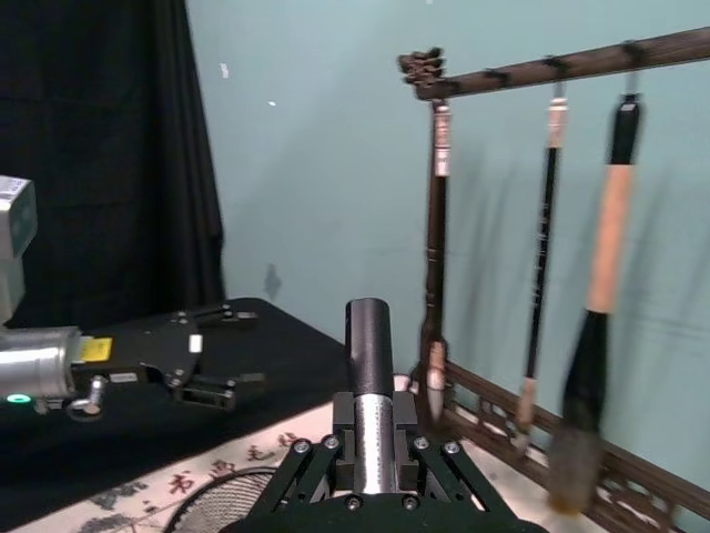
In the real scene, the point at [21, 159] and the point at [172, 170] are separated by 0.25 m, point to point.
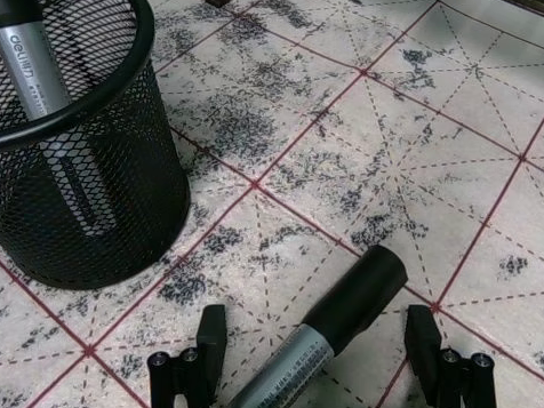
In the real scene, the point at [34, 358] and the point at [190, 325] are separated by 0.06 m, point to point.
